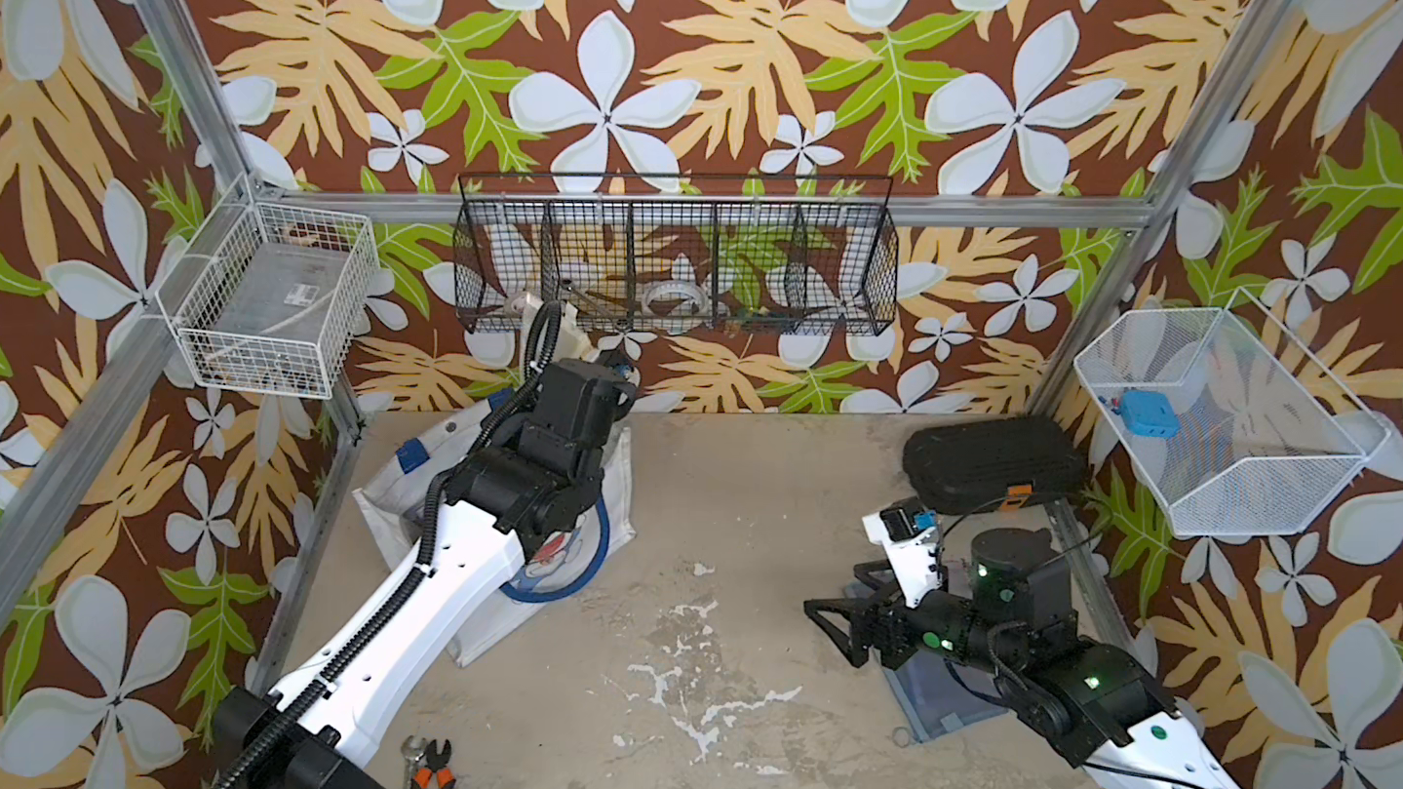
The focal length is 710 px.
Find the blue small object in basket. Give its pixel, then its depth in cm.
(1144, 413), 87.3 cm
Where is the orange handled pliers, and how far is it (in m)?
(436, 756), 0.872 m
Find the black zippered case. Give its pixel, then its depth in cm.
(1002, 479), 107.6 cm
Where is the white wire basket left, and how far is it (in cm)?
(276, 290), 88.1 cm
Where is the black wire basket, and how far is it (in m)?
(551, 252), 0.986 m
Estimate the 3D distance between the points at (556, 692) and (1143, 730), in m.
0.64
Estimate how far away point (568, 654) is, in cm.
95.8
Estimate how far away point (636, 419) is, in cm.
124.4
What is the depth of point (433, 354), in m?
1.17
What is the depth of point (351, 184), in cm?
94.3
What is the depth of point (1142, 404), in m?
0.89
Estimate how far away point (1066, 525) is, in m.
1.15
